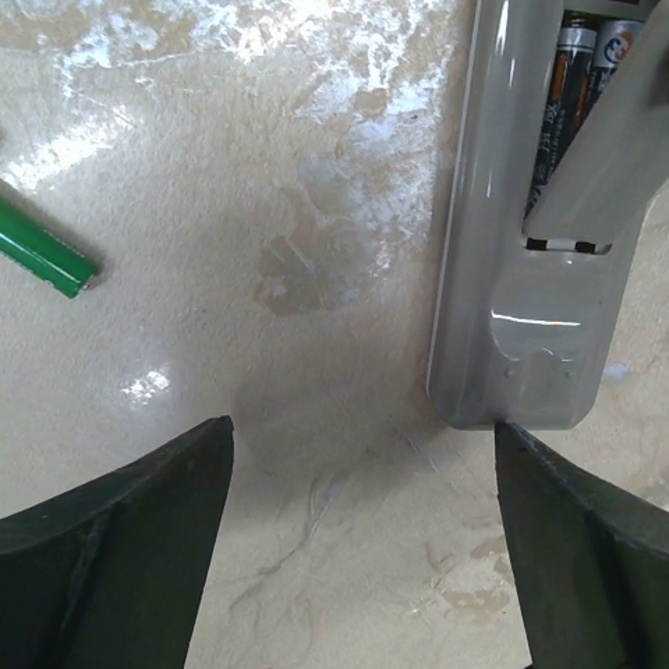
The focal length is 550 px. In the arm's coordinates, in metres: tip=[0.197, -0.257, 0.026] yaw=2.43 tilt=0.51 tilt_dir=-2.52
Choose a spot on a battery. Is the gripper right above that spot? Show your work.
Battery: pixel (565, 110)
Spot straight below the gripper: (357, 404)
Error right in the picture ≈ 0.045 m
Error up in the picture ≈ 0.080 m
Picture right, in the arm's axes = (cos(yaw), sin(yaw)) = (cos(2.43), sin(2.43)) = (-0.757, 0.653)
Picture up, in the arm's axes = (-sin(yaw), cos(yaw)) = (-0.653, -0.757)
Move = error right · picture right + error up · picture up = 0.045 · (-0.757, 0.653) + 0.080 · (-0.653, -0.757) = (-0.086, -0.031) m
Goal = tip + move = (0.197, -0.257) + (-0.086, -0.031) = (0.111, -0.288) m
Distance to move = √((-0.086)² + (-0.031)²) = 0.091 m
Lined up (within 0.02 m)? 0.091 ≥ 0.02, so no
